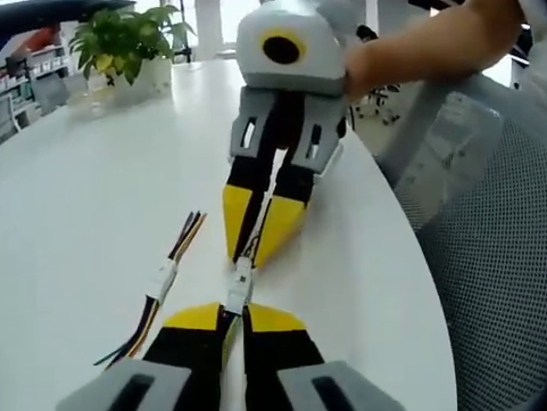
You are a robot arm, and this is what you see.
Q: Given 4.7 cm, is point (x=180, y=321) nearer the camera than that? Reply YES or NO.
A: NO
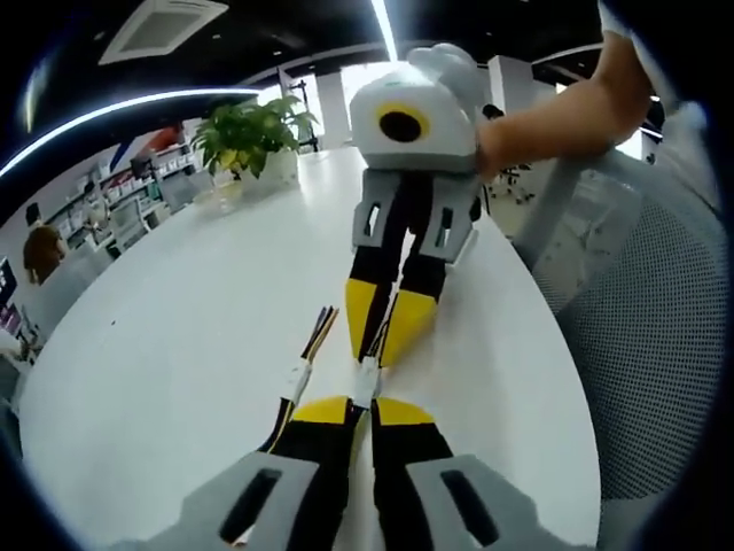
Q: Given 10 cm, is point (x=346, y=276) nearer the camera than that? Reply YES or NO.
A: NO
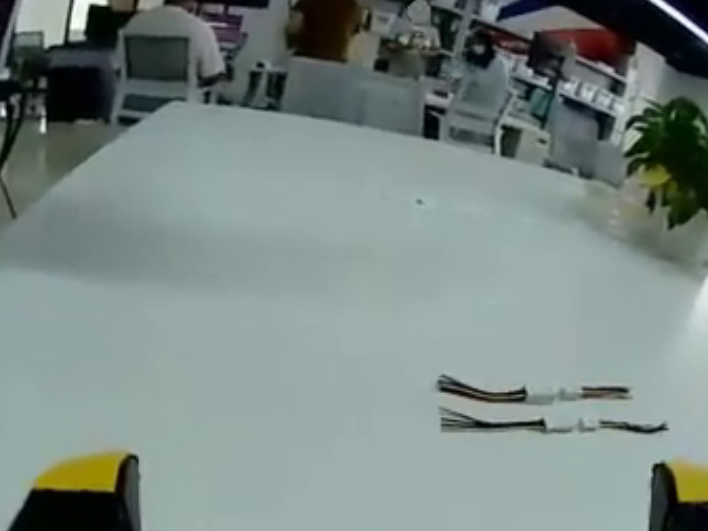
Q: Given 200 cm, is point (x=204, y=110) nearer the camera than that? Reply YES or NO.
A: YES
